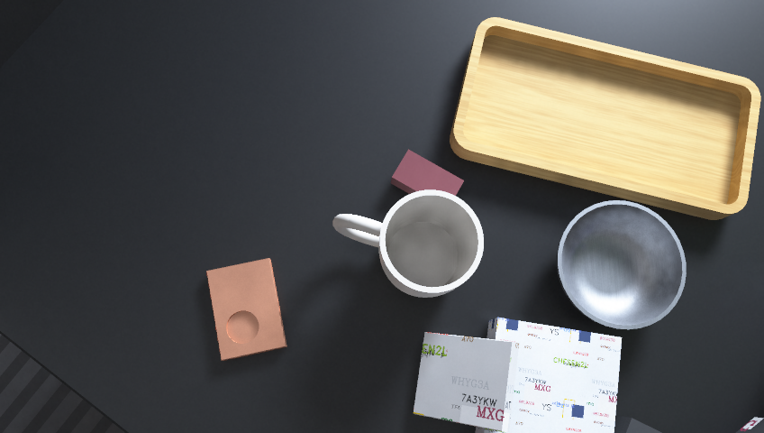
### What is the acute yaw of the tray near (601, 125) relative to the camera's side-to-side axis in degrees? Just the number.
14

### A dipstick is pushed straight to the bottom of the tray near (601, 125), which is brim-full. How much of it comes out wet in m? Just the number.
0.016

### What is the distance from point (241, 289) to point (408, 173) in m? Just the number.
0.154

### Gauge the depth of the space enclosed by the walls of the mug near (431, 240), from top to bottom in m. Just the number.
0.067

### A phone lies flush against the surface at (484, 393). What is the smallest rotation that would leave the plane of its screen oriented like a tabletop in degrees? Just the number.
39

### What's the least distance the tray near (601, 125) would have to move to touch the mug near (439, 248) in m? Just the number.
0.055

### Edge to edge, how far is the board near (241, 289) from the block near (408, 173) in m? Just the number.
0.111

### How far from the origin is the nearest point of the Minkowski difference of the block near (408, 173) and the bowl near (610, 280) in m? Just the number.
0.084

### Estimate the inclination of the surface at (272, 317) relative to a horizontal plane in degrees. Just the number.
0

